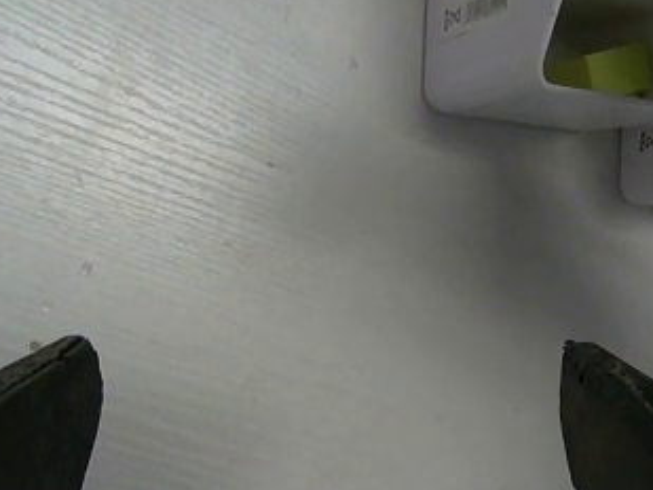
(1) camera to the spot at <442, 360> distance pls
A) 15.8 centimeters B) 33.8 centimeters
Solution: B
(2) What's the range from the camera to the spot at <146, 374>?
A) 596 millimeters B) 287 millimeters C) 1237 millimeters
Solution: B
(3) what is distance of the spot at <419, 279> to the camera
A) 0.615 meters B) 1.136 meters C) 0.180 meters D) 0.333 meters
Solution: D
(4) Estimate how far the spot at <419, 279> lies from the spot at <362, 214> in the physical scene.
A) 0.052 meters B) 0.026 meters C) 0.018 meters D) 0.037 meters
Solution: D
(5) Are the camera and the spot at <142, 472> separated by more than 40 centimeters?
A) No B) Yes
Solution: A
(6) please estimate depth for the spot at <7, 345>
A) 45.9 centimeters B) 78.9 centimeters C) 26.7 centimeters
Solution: C
